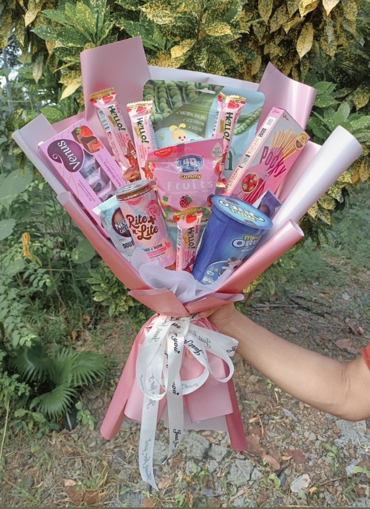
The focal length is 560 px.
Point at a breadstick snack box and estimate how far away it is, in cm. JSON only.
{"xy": [267, 157], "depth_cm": 85.4}
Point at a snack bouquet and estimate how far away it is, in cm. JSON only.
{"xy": [184, 215], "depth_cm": 80.4}
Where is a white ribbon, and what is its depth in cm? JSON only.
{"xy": [169, 380], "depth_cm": 86.4}
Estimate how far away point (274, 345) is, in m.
0.990
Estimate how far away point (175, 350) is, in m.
0.858
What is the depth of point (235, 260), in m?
0.821
